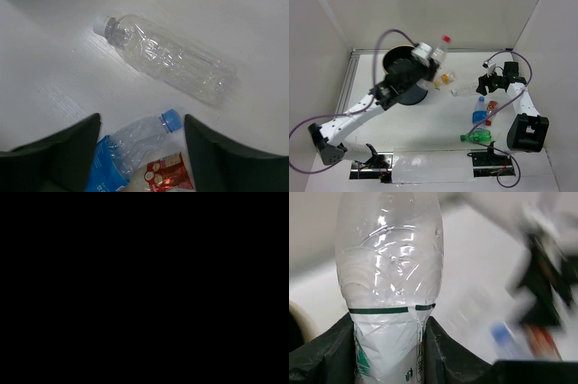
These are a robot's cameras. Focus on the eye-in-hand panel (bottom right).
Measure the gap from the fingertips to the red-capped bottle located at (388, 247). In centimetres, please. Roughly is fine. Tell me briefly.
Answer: The gap from the gripper tips to the red-capped bottle located at (388, 247) is around 4cm.
